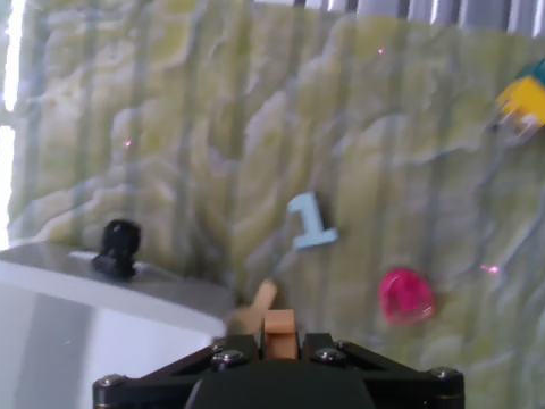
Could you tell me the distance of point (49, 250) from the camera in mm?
392

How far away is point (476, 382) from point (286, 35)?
1.029ft

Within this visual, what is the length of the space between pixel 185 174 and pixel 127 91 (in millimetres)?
78

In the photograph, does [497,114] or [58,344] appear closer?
[497,114]

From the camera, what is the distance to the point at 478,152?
0.397 m

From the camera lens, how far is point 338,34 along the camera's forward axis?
395mm

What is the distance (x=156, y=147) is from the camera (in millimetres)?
409

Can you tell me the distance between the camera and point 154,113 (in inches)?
16.00

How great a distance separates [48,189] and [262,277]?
0.185 meters

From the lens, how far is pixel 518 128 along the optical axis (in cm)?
36.8

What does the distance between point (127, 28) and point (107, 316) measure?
0.228m

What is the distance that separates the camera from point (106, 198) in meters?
0.414

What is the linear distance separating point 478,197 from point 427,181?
4.2 cm

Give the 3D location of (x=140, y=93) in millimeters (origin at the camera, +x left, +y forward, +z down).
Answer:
(104, 406, -87)

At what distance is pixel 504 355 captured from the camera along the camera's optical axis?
1.337ft

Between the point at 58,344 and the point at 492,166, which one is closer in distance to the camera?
the point at 492,166

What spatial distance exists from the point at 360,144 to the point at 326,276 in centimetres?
10.8

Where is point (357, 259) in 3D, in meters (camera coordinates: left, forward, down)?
(-0.068, 0.408, 0.044)

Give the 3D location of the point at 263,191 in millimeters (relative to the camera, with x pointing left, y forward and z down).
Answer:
(7, 407, -10)

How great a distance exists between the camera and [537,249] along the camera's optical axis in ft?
1.312
